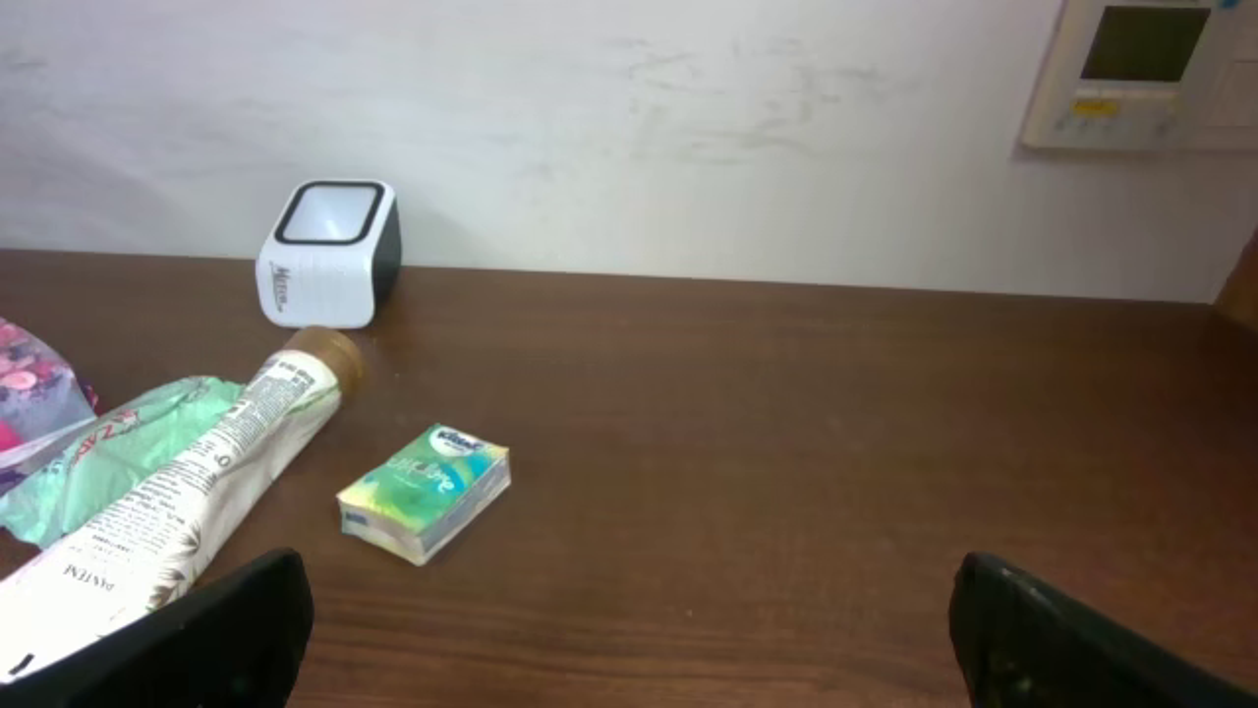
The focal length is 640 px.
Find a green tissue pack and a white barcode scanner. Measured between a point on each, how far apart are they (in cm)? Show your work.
Green tissue pack: at (425, 492), depth ≈ 31.3 cm
White barcode scanner: at (329, 258), depth ≈ 48.9 cm
Gap in the image plane ≈ 19.1 cm
Depth gap = 48.9 − 31.3 = 17.6 cm
Straight-line distance = √(gap in the image plane² + depth gap²) = √(19.1² + 17.6²) = 26.0 cm
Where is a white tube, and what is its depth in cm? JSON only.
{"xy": [128, 561], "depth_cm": 26.5}
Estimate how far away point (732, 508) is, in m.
0.350
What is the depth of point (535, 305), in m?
0.567
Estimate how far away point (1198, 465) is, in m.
0.400
